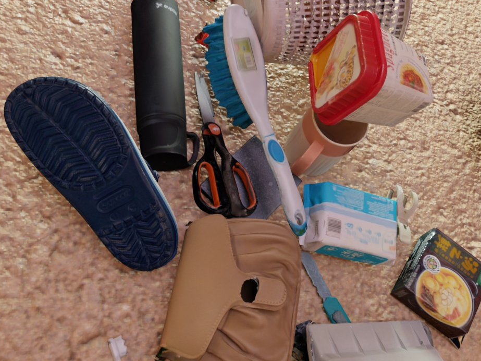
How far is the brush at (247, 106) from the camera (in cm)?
62.9
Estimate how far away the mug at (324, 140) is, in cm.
66.0
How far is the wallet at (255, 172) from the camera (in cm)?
65.4
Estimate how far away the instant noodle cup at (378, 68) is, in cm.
59.5
